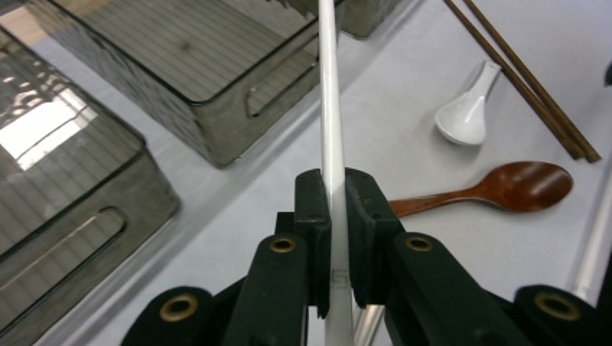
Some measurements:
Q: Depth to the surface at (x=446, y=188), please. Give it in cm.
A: Its depth is about 24.5 cm.
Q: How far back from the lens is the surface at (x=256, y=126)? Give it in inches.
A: About 9.4 in.
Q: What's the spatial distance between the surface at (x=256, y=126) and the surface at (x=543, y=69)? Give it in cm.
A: Just about 29.9 cm.
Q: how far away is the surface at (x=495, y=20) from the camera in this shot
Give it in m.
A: Estimated at 0.351 m.
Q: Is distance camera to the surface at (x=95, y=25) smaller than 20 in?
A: Yes.
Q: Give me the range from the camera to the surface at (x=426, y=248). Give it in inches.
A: 2.7 in from the camera.
